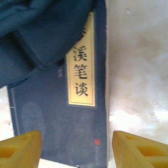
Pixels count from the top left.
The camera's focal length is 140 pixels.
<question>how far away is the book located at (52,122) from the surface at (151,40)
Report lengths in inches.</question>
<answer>Around 5.5 in, point to point.</answer>
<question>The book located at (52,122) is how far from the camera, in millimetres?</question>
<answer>Maybe 165 mm.</answer>
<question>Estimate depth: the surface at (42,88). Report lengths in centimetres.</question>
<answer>About 15.8 cm from the camera.</answer>
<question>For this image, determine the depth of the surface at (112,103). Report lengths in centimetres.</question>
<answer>15.2 cm, roughly.</answer>
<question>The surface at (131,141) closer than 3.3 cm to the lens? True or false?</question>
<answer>false</answer>
